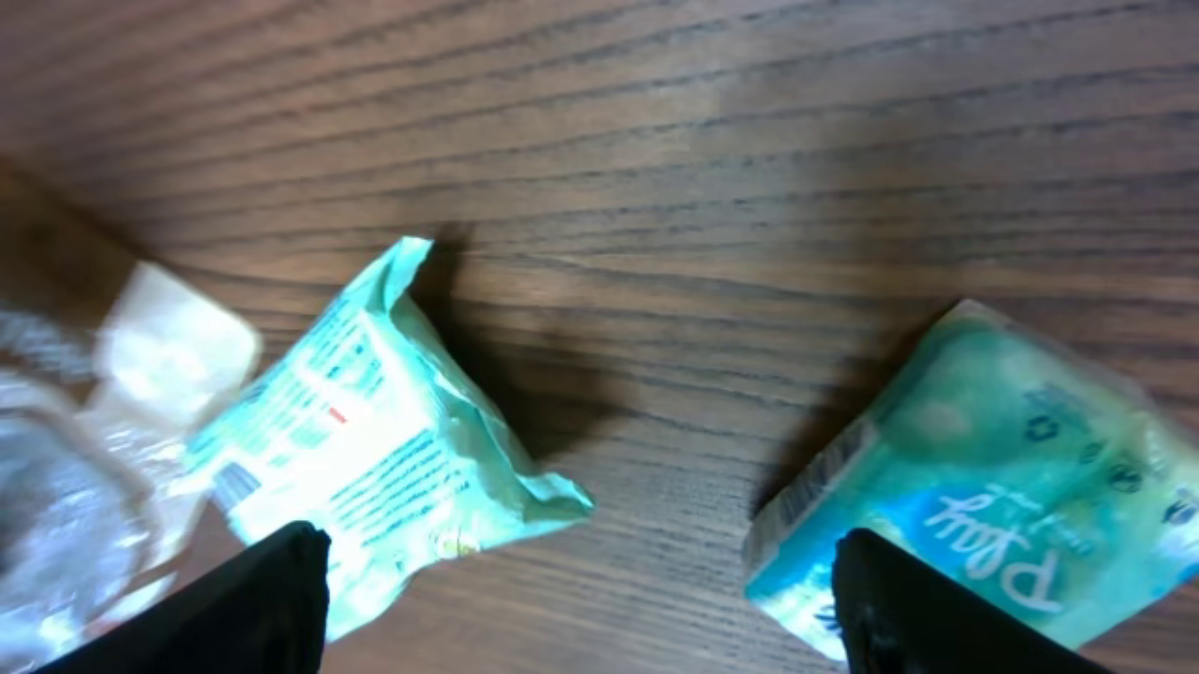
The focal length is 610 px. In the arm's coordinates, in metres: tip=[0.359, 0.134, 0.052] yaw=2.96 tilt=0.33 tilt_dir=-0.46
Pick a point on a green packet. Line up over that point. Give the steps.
Green packet: at (1014, 465)
Going straight down, the gripper lands at: (670, 401)
Error right in the picture ≈ 0.064 m
Error up in the picture ≈ 0.010 m (measured in the arm's xy plane; from this camera angle, the point appears below the landing spot)
Picture right, in the arm's axes = (cos(yaw), sin(yaw)) = (cos(2.96), sin(2.96)) = (-0.984, 0.181)
Picture up, in the arm's axes = (-sin(yaw), cos(yaw)) = (-0.181, -0.984)
Move = error right · picture right + error up · picture up = 0.064 · (-0.984, 0.181) + 0.010 · (-0.181, -0.984) = (-0.065, 0.002) m
New position = tip + move = (0.359, 0.134) + (-0.065, 0.002) = (0.294, 0.136) m
Distance to move = √((-0.065)² + 0.002²) = 0.065 m
Lined up before the move (within 0.02 m)? 0.065 ≥ 0.02, so no
